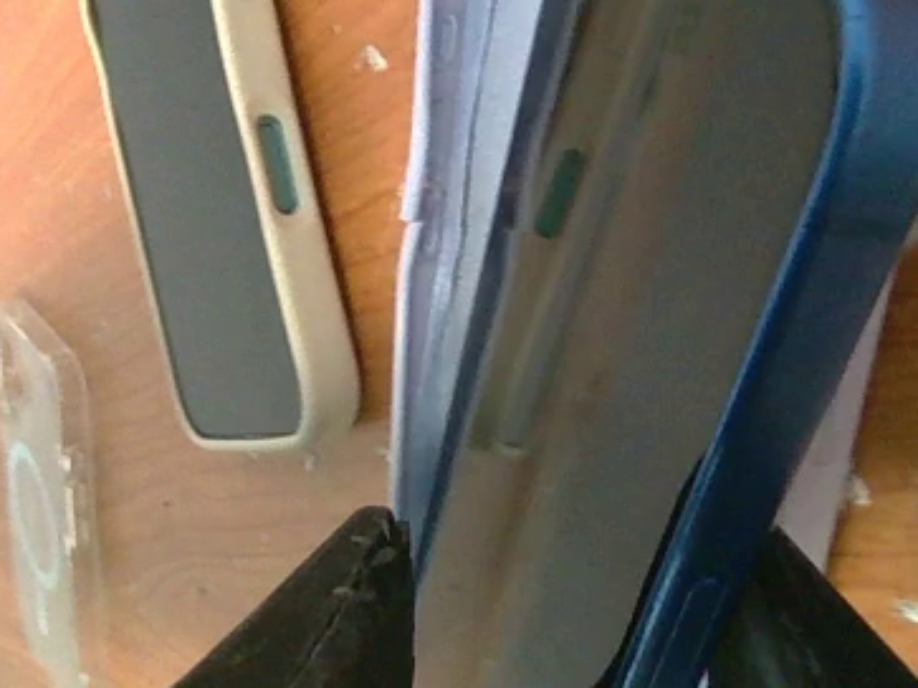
Operator: How much space is there between your fingertips and the blue-rimmed black phone at (732, 122) in m?
Robot: 0.044 m
